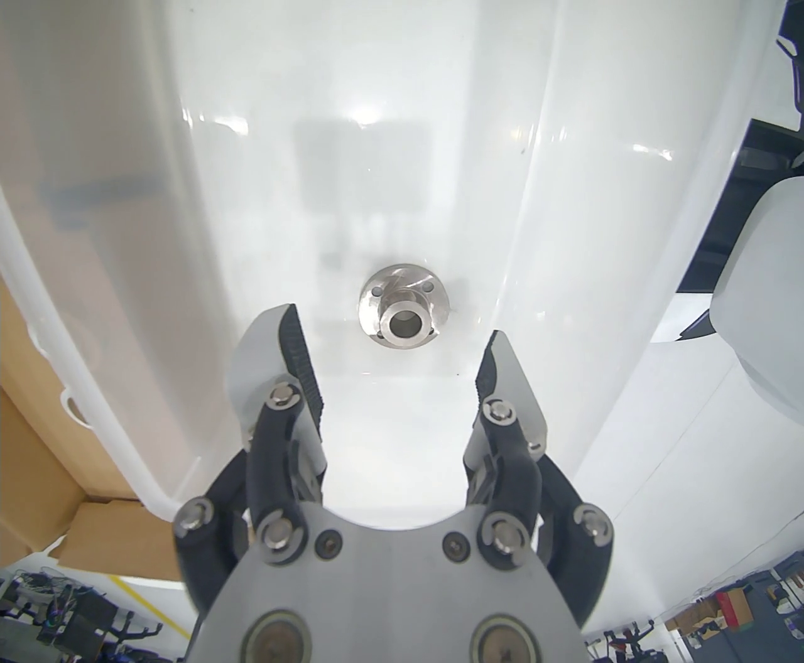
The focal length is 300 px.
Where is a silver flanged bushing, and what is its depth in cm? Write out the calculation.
Pixel: (403, 307)
Opposite edges: (358, 306), (448, 306)
Apparent size = 448 - 358 = 90 px
Real size ≈ 5.5 cm
Distance from the camera = focal length × real size / apparent size = 300 × 5.5 / 90 = 18.3 cm
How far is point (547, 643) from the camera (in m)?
0.046
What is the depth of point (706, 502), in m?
1.754
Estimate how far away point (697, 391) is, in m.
1.193
